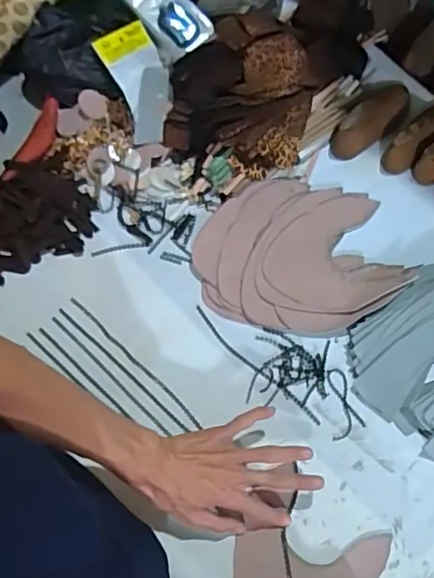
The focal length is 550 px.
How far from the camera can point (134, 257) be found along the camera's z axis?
0.73m

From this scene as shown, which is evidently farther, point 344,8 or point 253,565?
point 344,8

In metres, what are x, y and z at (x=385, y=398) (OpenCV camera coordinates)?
(0.201, 0.133, 0.615)

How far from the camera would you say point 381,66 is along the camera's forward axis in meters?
0.80

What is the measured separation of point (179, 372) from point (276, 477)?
183mm

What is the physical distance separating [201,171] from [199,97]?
0.284 ft

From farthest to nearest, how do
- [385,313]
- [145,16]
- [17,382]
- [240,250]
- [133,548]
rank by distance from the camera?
[145,16]
[240,250]
[385,313]
[133,548]
[17,382]

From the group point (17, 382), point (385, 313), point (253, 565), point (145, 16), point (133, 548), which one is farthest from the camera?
point (145, 16)

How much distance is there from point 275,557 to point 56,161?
0.57 metres

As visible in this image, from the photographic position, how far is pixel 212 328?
2.227 ft

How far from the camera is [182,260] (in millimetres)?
723

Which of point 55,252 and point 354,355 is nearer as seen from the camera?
point 354,355

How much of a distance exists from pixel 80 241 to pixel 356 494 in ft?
1.52

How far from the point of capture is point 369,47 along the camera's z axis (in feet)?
2.63

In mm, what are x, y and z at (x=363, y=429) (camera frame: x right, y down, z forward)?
(173, 168, 609)

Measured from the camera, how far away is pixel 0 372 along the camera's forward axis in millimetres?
407

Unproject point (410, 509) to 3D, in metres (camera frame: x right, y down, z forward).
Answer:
(0.221, 0.254, 0.567)

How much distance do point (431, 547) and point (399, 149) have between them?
496 millimetres

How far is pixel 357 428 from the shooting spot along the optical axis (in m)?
0.61

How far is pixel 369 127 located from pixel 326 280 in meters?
0.22

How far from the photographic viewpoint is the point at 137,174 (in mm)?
769

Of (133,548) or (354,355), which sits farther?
(354,355)

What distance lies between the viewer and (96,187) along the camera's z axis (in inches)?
30.38
